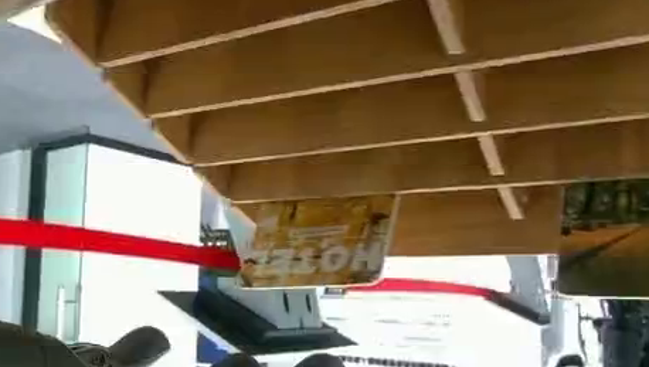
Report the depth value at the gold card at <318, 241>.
about 212 mm
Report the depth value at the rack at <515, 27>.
about 149 mm
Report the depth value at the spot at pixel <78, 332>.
about 3087 mm
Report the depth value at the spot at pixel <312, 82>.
about 168 mm
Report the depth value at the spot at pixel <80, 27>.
about 172 mm
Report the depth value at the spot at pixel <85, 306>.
about 3131 mm
